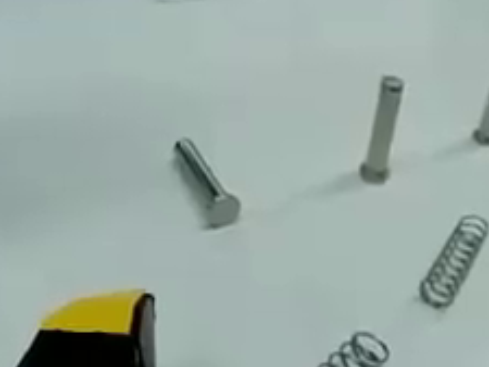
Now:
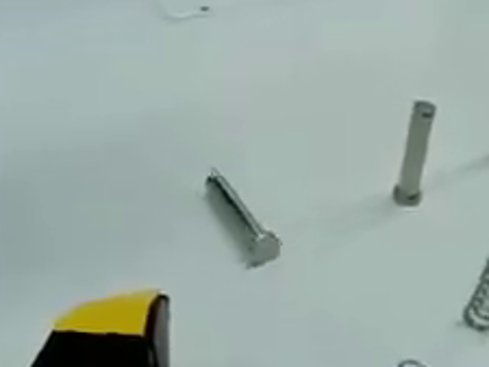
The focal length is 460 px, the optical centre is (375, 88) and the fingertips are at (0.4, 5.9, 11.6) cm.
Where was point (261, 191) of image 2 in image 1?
[230, 162]
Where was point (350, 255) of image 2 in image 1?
[313, 226]
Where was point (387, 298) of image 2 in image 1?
[346, 270]
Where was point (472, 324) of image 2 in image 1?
[428, 300]
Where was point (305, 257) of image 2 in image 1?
[268, 225]
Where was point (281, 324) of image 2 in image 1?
[237, 288]
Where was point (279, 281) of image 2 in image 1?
[240, 246]
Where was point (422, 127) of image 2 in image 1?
[390, 102]
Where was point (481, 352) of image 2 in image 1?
[437, 330]
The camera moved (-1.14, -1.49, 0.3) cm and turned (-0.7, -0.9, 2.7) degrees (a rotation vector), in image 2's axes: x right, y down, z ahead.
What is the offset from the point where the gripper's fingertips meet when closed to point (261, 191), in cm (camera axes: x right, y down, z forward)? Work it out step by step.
In image 1: (230, 162)
Lens distortion: small
Without the rotation = (230, 162) rotated by (0.7, 0.9, -2.7) degrees = (242, 162)
Shift in y = 162 - 191 = -29 px
Pixels from centre = 162 - 88 = 74 px
Depth = (focal length · move down - pixels from centre · move ahead) / shift = (460 · (-1.49) - 74 · 0.3) / (-29) = (-685.4 - 22.2) / (-29) = -707.6 / (-29) = 24.4 cm
Right of the camera ≈ -6.3 cm
Down from the camera ≈ 5.7 cm
From the fingertips = (right, down, depth) - fingertips = (-6.3, 5.7, 24.4) - (0.4, 5.9, 11.6) = (-6.7, -0.2, 12.8) cm
Between the fingers? no
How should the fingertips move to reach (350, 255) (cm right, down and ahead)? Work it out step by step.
In image 1: (313, 226)
Lens distortion: too large to triangulate
Estimated depth ≈ 20.9 cm
Right of the camera ≈ -1.2 cm
Down from the camera ≈ 7.9 cm
From the fingertips = (right, down, depth) - fingertips = (-1.2, 7.9, 20.9) - (0.4, 5.9, 11.6) = (-1.6, 2.0, 9.3) cm
Between the fingers? no
